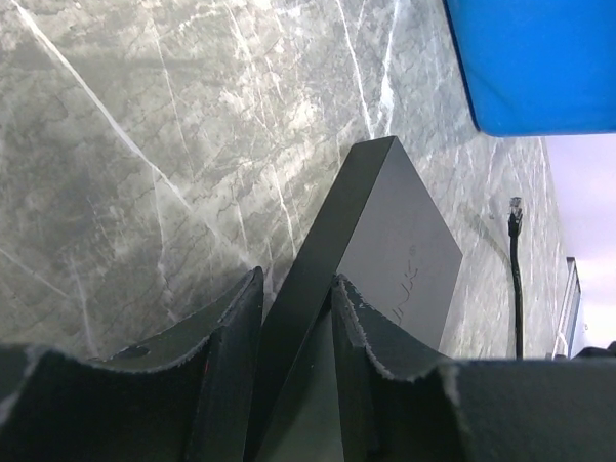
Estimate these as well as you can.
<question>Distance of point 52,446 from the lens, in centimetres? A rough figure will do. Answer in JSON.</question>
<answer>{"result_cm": 4}</answer>
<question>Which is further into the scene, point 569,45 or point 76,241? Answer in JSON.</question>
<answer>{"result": "point 569,45"}</answer>
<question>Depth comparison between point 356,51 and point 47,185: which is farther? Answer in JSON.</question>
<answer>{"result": "point 356,51"}</answer>
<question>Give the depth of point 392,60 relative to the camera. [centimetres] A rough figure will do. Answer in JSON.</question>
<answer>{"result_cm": 24}</answer>
